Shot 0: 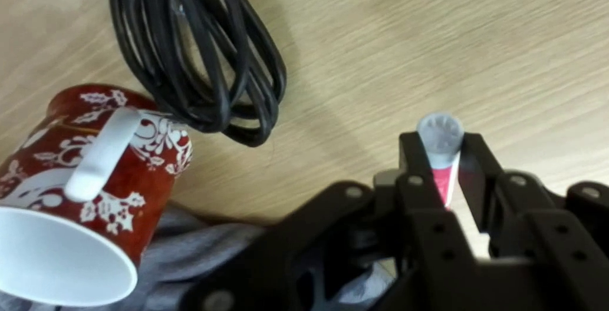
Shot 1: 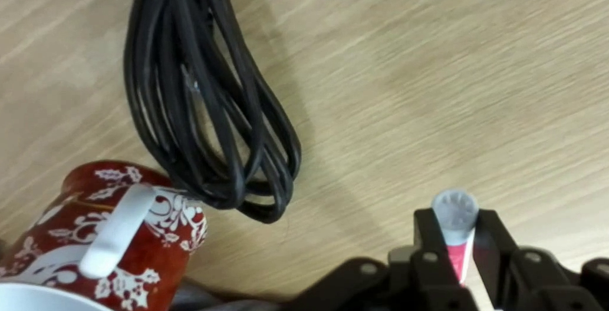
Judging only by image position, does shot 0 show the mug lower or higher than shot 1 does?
higher
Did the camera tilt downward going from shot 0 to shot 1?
no
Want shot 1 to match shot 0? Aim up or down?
down
